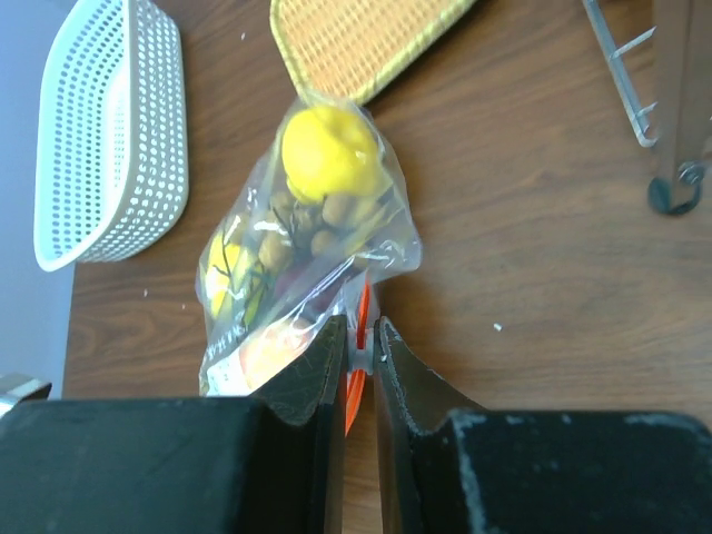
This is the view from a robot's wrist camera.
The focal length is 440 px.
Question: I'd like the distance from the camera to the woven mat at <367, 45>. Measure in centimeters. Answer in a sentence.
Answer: Seen from the camera, the woven mat at <367, 45> lies at a depth of 35.6 cm.

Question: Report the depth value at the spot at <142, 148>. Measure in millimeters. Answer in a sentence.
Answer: The camera sees the spot at <142, 148> at a depth of 447 mm.

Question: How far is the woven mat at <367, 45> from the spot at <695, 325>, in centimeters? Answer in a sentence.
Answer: The real-world distance between the woven mat at <367, 45> and the spot at <695, 325> is approximately 30.2 cm.

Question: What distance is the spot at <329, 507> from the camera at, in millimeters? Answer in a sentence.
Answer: In this image, the depth of the spot at <329, 507> is roughly 65 mm.

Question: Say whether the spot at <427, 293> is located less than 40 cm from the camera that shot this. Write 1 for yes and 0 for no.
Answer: 1

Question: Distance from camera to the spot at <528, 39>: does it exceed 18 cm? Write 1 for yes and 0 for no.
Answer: 1

